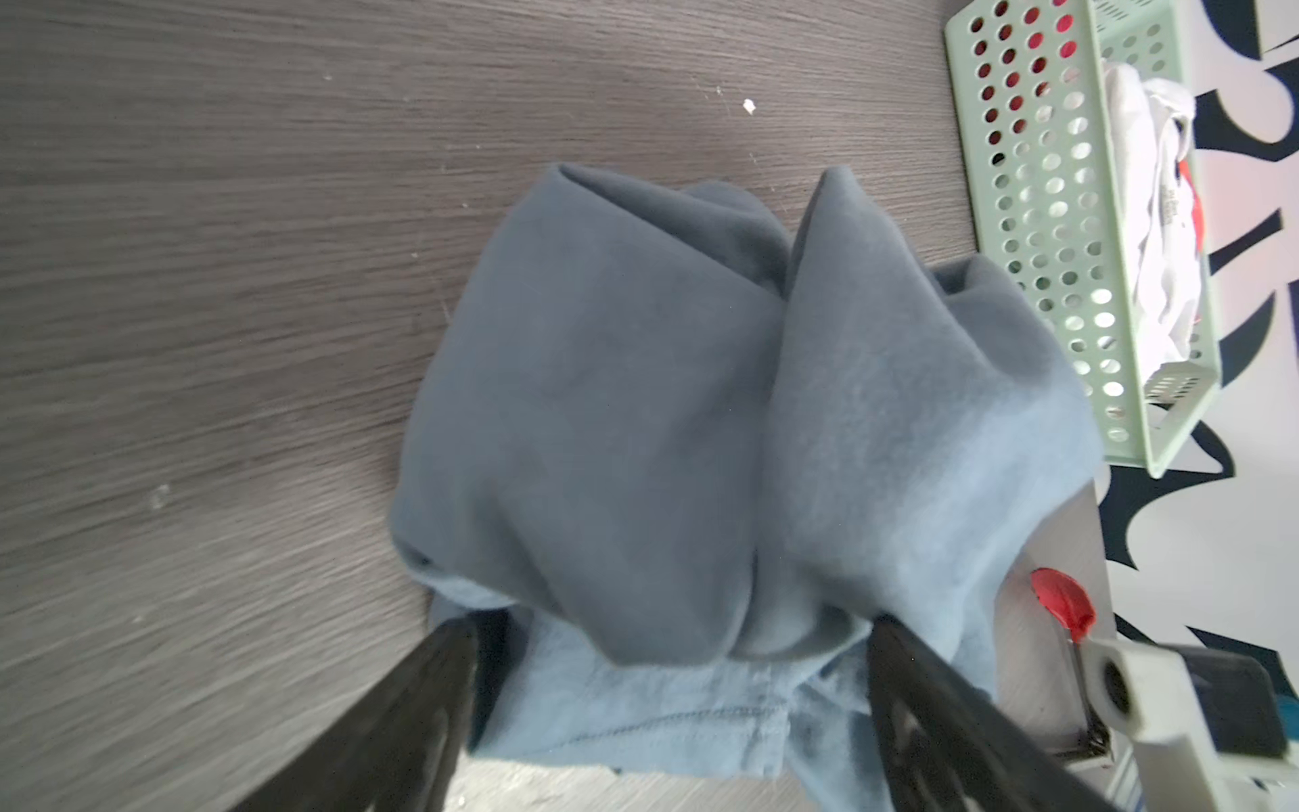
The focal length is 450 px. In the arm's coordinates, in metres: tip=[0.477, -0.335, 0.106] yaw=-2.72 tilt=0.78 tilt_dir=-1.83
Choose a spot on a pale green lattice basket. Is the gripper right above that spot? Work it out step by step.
Pale green lattice basket: at (1039, 211)
Where the gripper would land: (537, 564)
Gap right in the picture ≈ 0.322 m
Gap up in the picture ≈ 0.186 m
Picture right, in the arm's axes = (cos(yaw), sin(yaw)) = (cos(-2.72), sin(-2.72)) = (-0.912, -0.409)
Picture up, in the arm's axes = (-sin(yaw), cos(yaw)) = (0.409, -0.912)
Move = gap right × picture right + gap up × picture up = 0.322 × (-0.912, -0.409) + 0.186 × (0.409, -0.912) = (-0.218, -0.301) m
Target = tip + move = (0.477, -0.335) + (-0.218, -0.301) = (0.259, -0.636) m
Length of the move = √((-0.218)² + (-0.301)²) = 0.372 m
Lined up (within 0.02 m)? 0.372 ≥ 0.02, so no
